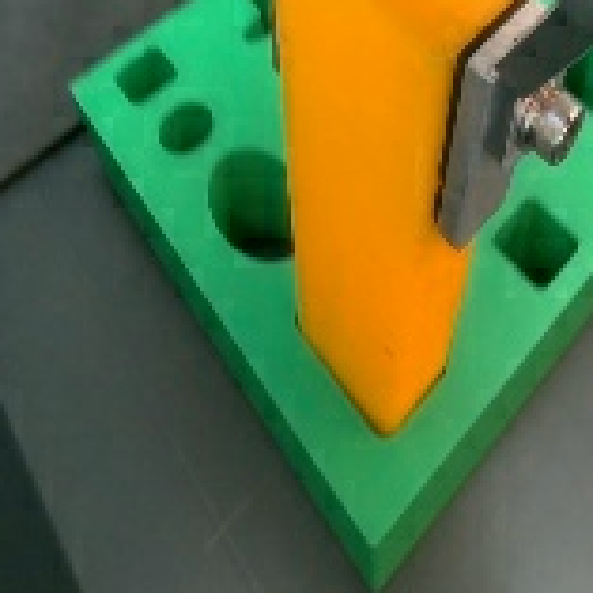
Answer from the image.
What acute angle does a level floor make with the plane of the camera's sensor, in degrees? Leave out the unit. 33
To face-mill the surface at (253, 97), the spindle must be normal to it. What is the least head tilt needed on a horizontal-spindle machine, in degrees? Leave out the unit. 89
